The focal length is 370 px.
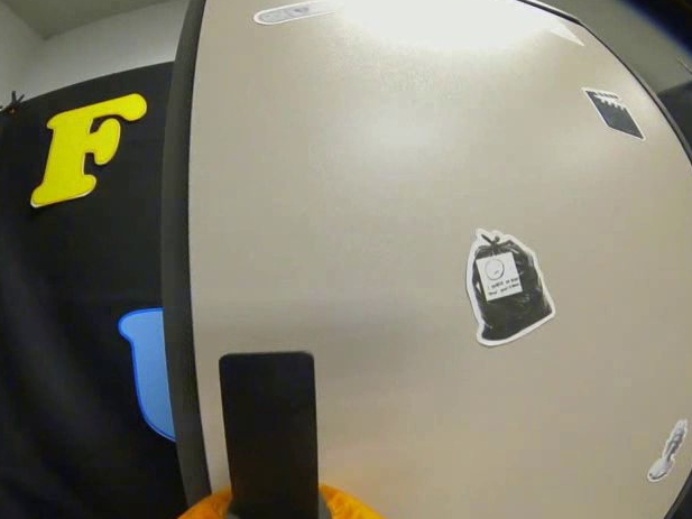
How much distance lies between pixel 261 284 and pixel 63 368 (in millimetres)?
699

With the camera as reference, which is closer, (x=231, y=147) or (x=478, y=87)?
(x=231, y=147)

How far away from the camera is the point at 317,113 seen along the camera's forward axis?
16.2 cm

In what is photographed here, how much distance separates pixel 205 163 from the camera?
0.152 m

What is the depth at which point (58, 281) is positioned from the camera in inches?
22.59

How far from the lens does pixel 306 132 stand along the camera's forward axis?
0.521 feet

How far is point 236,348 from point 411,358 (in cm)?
7.2

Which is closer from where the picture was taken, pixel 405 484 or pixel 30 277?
pixel 405 484

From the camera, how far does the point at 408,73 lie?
17.3 cm

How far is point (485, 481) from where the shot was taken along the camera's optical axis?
0.435ft

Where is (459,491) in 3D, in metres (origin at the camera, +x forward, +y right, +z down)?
(0.130, 0.061, 0.118)

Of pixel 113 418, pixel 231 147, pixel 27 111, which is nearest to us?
pixel 231 147

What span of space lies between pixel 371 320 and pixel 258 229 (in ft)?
0.207

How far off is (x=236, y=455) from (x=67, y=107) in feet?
3.413

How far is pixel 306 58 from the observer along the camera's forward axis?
0.171 meters

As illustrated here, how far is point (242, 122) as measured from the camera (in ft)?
0.518

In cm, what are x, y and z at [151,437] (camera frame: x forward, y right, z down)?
(56.1, -38.5, 40.3)

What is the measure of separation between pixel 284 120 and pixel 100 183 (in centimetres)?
71.4

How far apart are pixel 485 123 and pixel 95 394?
780 mm

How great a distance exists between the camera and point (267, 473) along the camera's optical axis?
0.298 ft

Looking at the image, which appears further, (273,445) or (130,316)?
(130,316)

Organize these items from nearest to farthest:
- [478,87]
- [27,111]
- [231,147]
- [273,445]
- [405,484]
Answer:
[273,445] → [405,484] → [231,147] → [478,87] → [27,111]

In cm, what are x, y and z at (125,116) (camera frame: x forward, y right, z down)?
(69.7, -50.1, -43.2)
